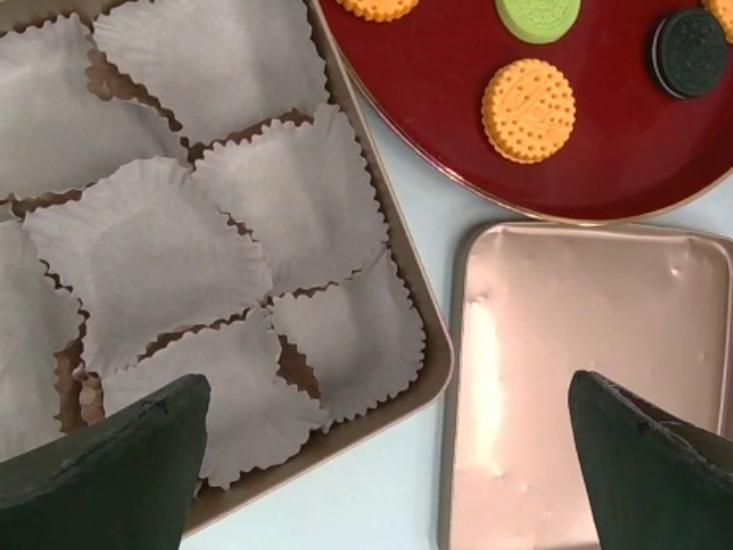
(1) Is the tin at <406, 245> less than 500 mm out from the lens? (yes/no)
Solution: yes
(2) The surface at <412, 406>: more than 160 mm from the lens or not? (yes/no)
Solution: yes
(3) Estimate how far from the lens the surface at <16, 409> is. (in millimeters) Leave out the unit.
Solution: 243
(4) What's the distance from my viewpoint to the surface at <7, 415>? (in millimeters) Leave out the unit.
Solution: 242
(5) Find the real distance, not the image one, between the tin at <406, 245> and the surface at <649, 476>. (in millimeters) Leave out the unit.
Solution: 154
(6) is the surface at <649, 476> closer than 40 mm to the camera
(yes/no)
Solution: no
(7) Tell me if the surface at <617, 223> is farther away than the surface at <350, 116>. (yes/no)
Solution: yes
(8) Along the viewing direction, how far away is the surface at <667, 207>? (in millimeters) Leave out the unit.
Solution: 310
